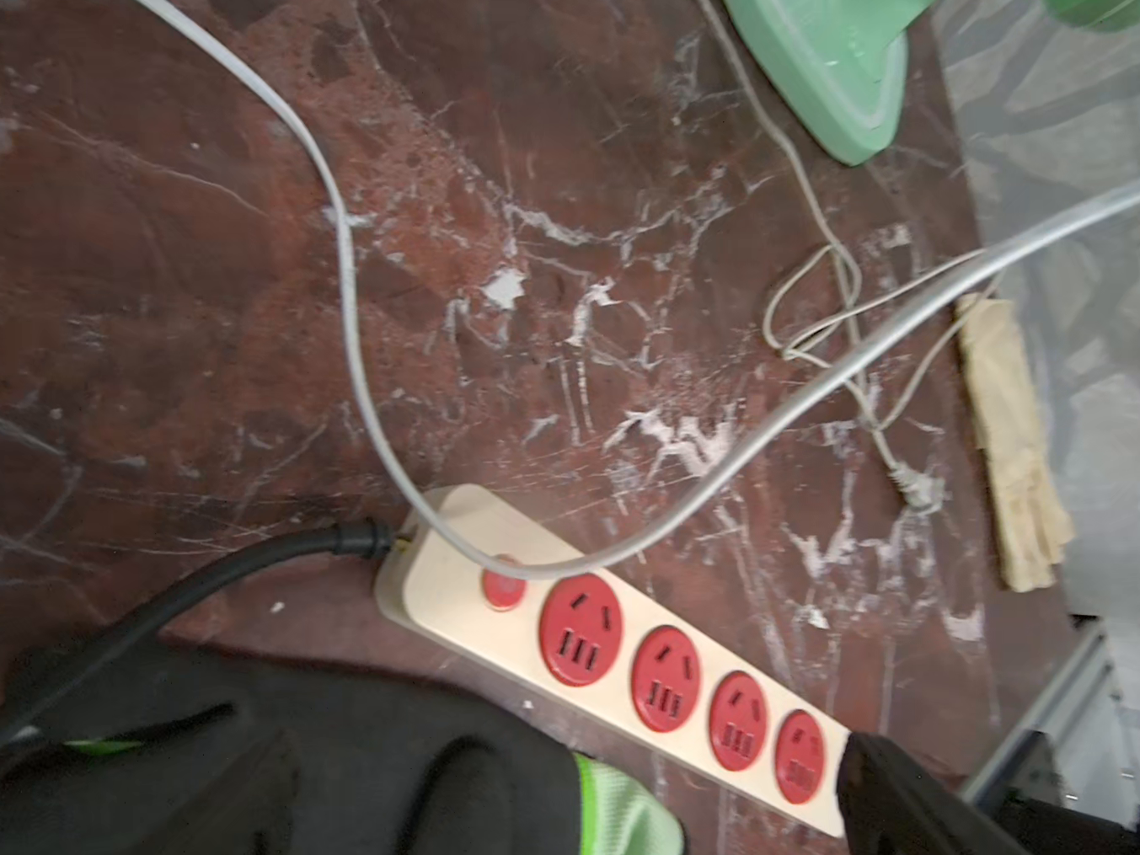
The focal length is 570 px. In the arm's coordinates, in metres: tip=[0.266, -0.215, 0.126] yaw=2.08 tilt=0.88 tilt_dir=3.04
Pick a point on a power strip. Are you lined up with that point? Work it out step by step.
Power strip: pixel (580, 636)
Spot straight below the gripper: (379, 680)
Error right in the picture ≈ 0.063 m
Error up in the picture ≈ 0.011 m
Picture right, in the arm's axes = (cos(yaw), sin(yaw)) = (cos(2.08), sin(2.08)) = (-0.487, 0.873)
Picture up, in the arm's axes = (-sin(yaw), cos(yaw)) = (-0.873, -0.487)
Move = error right * picture right + error up * picture up = 0.063 * (-0.487, 0.873) + 0.011 * (-0.873, -0.487) = (-0.040, 0.050) m
New position = tip + move = (0.266, -0.215) + (-0.040, 0.050) = (0.226, -0.165) m
Length of the move = sqrt((-0.040)^2 + 0.050^2) = 0.064 m
Lined up (within 0.02 m)? 0.064 >= 0.02, so no
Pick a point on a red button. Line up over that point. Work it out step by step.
Red button: pixel (506, 590)
Spot straight below the gripper: (379, 680)
Error right in the picture ≈ 0.034 m
Error up in the picture ≈ 0.026 m
Picture right, in the arm's axes = (cos(yaw), sin(yaw)) = (cos(2.08), sin(2.08)) = (-0.487, 0.873)
Picture up, in the arm's axes = (-sin(yaw), cos(yaw)) = (-0.873, -0.487)
Move = error right * picture right + error up * picture up = 0.034 * (-0.487, 0.873) + 0.026 * (-0.873, -0.487) = (-0.039, 0.017) m
New position = tip + move = (0.266, -0.215) + (-0.039, 0.017) = (0.227, -0.198) m
Length of the move = sqrt((-0.039)^2 + 0.017^2) = 0.043 m
Already lined up (within 0.02 m)? 0.043 >= 0.02, so no
